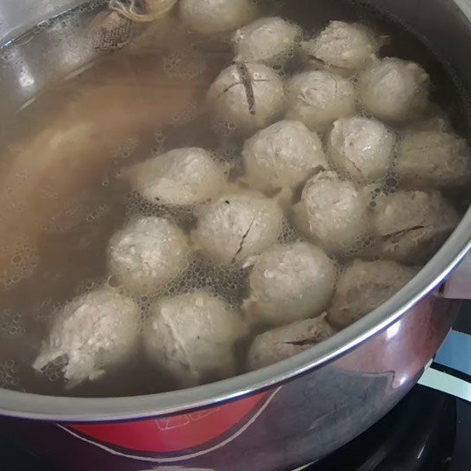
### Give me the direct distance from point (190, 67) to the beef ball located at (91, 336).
0.155 metres

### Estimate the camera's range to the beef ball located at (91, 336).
0.418 metres

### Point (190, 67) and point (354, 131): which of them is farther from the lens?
point (190, 67)

